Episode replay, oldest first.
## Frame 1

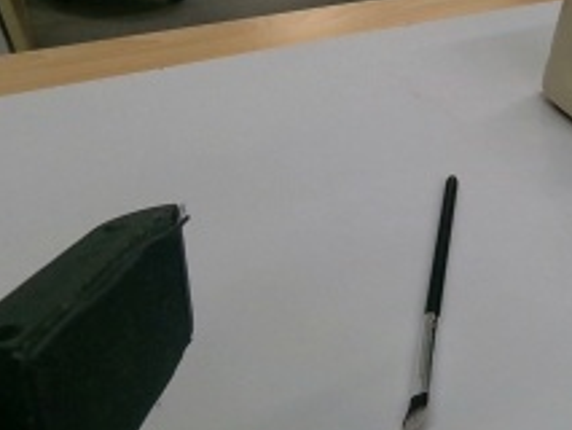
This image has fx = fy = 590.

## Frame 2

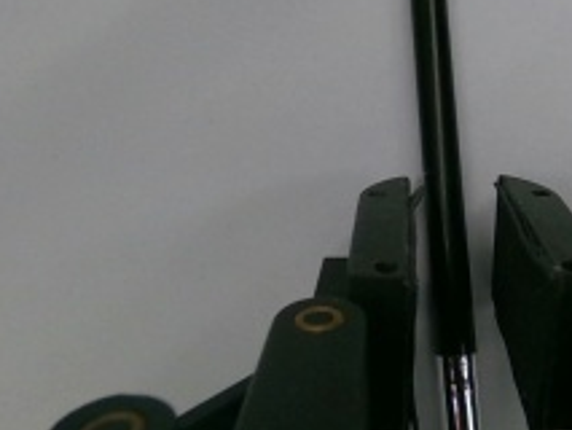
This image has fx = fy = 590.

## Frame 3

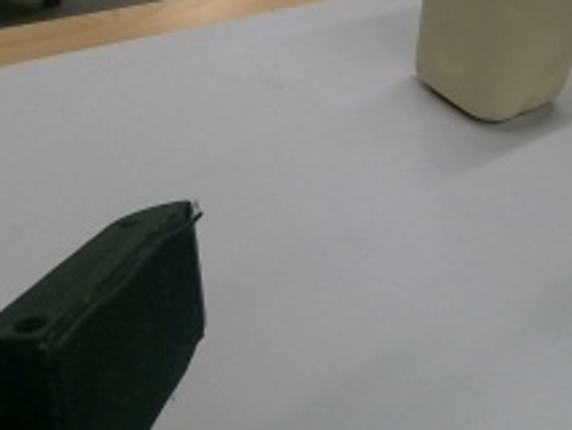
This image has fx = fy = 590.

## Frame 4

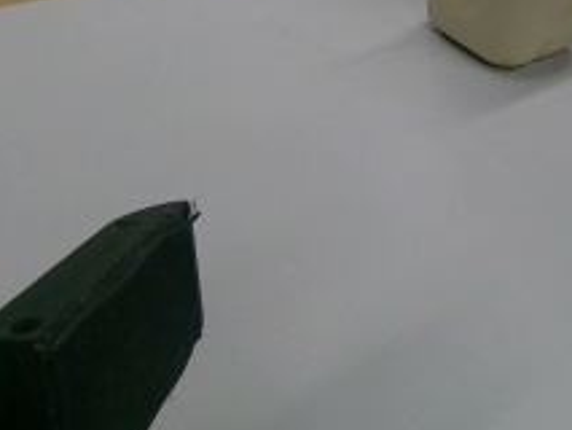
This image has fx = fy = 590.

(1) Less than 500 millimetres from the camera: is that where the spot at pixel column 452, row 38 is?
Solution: Yes
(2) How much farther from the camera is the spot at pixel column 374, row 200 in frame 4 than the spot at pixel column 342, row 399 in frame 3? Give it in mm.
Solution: 37 millimetres
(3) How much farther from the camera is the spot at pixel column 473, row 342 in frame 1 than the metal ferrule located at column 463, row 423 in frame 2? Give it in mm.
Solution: 148 millimetres
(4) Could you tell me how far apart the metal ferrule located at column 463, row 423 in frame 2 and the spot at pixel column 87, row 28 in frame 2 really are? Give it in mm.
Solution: Approx. 108 millimetres
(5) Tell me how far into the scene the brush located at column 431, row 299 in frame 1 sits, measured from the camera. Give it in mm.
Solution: Approx. 264 millimetres
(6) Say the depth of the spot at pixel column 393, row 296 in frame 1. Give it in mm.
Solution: Approx. 271 millimetres
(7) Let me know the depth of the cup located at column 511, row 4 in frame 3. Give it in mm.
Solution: Approx. 284 millimetres
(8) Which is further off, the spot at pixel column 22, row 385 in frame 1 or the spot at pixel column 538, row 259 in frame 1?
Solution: The spot at pixel column 538, row 259 in frame 1
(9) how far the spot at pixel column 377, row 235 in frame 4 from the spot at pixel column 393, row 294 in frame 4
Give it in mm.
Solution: Approx. 30 millimetres
